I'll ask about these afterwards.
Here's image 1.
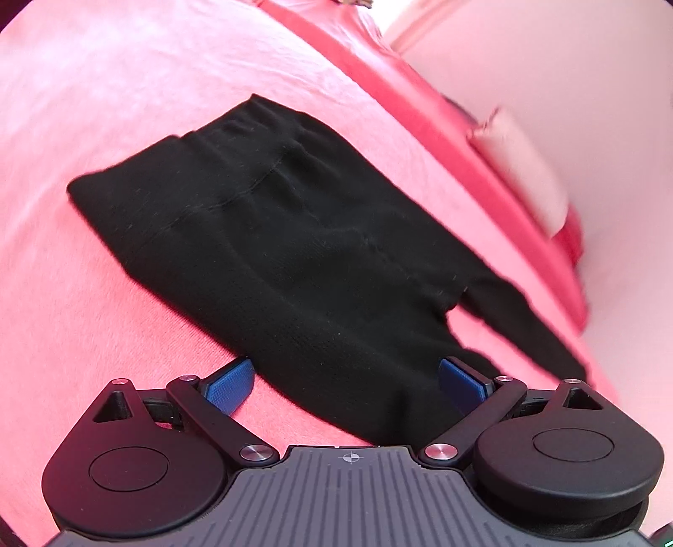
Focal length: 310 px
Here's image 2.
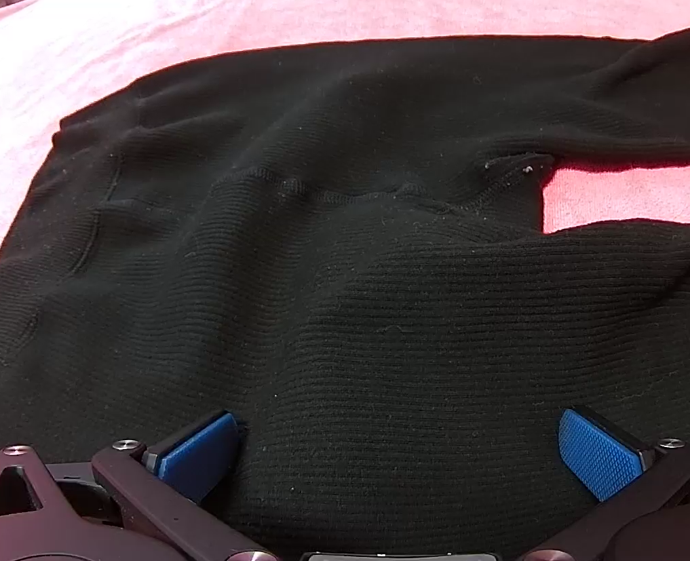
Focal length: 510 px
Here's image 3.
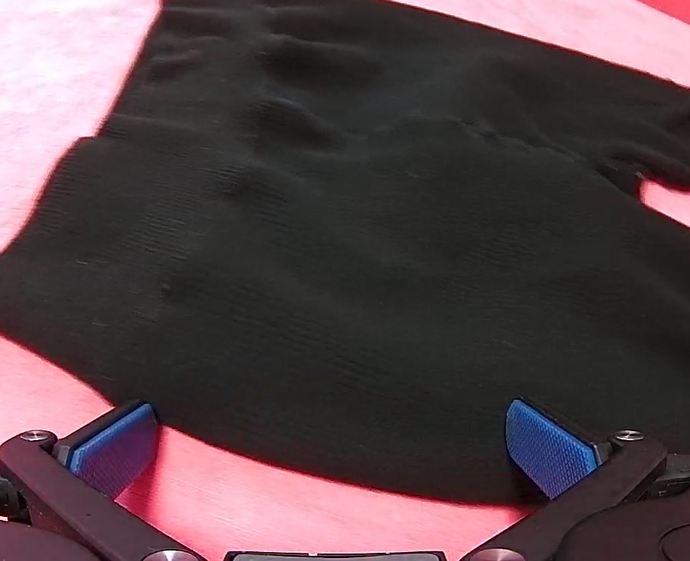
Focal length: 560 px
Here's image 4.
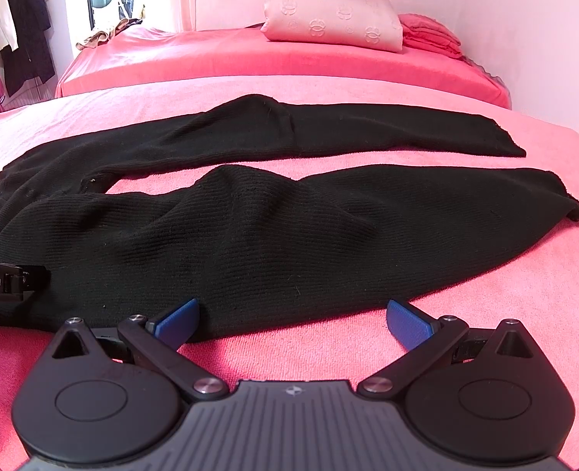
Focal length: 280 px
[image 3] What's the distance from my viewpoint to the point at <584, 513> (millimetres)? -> 73 mm
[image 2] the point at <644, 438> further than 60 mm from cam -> Yes
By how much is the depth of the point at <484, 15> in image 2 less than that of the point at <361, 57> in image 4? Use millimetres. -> 425 mm
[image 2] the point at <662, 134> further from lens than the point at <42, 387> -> Yes
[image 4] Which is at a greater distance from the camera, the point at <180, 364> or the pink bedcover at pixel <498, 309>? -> The pink bedcover at pixel <498, 309>
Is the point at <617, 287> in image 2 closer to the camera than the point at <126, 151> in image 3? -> Yes
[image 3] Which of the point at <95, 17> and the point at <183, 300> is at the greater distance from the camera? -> The point at <95, 17>
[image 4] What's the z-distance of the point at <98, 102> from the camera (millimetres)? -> 416 mm
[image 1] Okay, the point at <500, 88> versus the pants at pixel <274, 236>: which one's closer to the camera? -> The pants at pixel <274, 236>
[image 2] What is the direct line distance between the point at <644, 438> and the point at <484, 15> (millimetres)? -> 305 mm
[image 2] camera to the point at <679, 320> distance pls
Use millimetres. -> 138 mm
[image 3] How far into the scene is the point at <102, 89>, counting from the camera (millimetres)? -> 247 mm
